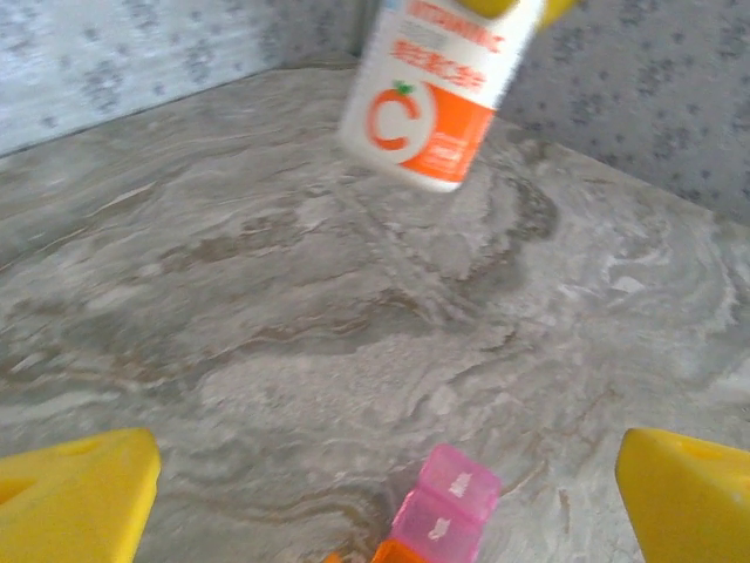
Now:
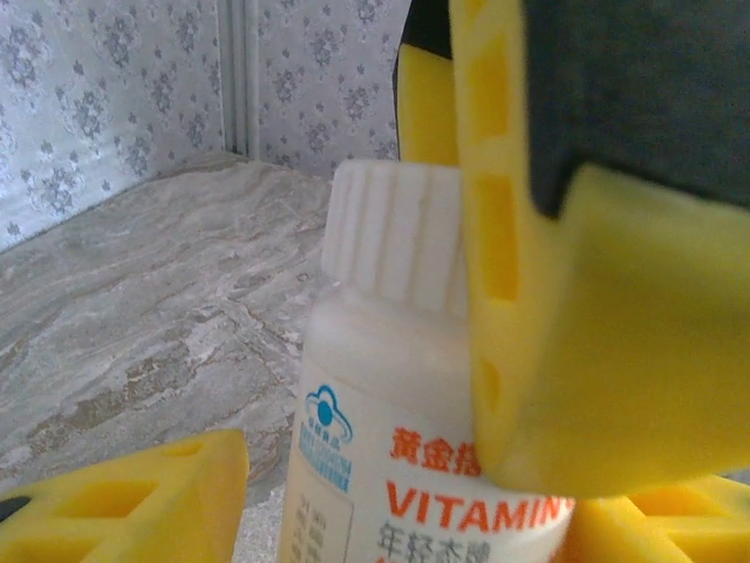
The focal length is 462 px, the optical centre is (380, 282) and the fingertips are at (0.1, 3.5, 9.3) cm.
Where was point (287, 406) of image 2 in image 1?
[382, 282]
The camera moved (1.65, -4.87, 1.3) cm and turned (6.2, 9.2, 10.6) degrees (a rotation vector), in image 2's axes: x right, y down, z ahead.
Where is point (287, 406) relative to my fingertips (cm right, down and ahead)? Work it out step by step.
Same point in image 1: (382, 282)
Lens distortion: small
With the camera's turn undone = (382, 282) rotated by (-6.2, -9.2, -10.6) degrees = (312, 339)
Shift in y = 339 - 406 = -67 px
Pixels from centre = 339 - 282 = 57 px
Depth = (focal length · move down - pixels from centre · move ahead) / shift = (462 · (-4.87) - 57 · 1.3) / (-67) = (-2249.94 - 74.1) / (-67) = -2324.04 / (-67) = 34.7 cm
Right of the camera = (x - centre x) · depth / focal length = (287 - 380) · 34.7 / 462 = -7.0 cm
Down from the camera = (y - centre y) · depth / focal length = (406 - 282) · 34.7 / 462 = 9.3 cm
From the fingertips = (right, down, depth) - fingertips = (-7.0, 9.3, 34.7) - (0.1, 3.5, 9.3) = (-7.1, 5.8, 25.4) cm
Between the fingers? no
